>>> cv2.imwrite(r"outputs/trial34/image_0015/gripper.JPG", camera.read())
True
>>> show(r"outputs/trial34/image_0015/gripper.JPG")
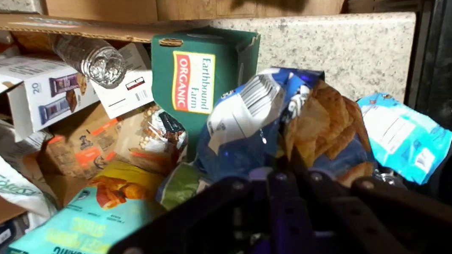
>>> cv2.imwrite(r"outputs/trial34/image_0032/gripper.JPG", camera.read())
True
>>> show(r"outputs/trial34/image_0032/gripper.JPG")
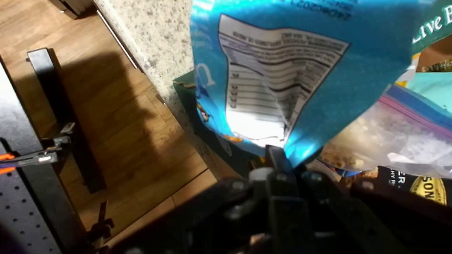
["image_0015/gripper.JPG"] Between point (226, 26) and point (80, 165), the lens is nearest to point (226, 26).
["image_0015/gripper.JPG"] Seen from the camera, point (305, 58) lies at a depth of 62 centimeters.
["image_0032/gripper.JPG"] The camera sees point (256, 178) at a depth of 13 centimeters.
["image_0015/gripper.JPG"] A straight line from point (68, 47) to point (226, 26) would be 30 centimeters long.
